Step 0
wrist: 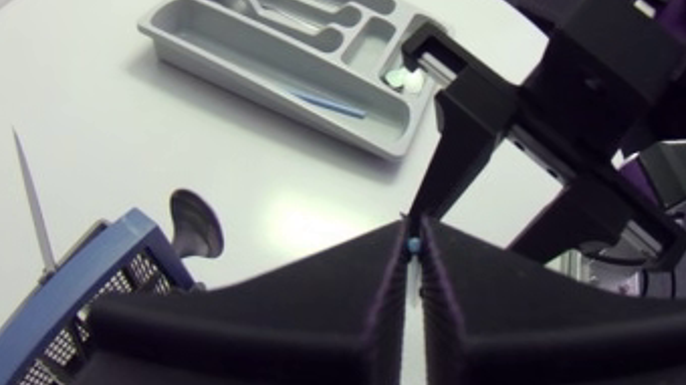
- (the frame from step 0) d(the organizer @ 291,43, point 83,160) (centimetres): 28
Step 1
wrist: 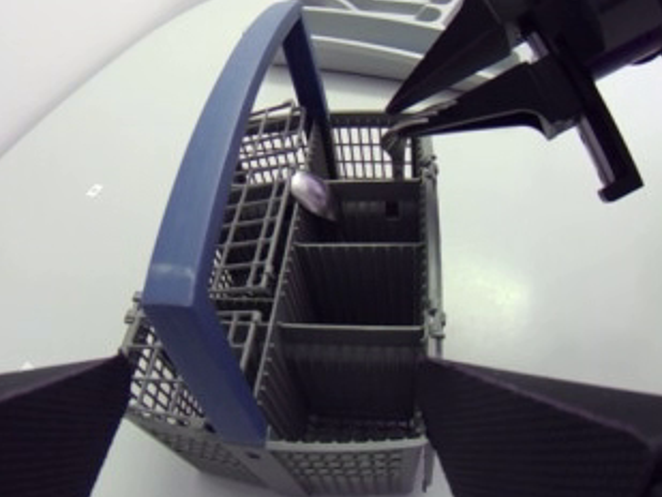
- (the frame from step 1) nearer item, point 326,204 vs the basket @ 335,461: basket @ 335,461
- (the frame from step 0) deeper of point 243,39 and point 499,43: point 499,43
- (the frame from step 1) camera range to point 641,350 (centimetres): 30
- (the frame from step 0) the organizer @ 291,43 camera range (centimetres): 53
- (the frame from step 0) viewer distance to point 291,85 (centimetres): 56
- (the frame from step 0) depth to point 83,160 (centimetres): 44
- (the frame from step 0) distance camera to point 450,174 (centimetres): 18
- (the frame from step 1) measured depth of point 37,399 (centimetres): 6
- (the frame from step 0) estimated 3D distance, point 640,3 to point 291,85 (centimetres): 46
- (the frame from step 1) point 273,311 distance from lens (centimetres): 23
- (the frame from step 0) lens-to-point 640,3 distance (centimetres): 14
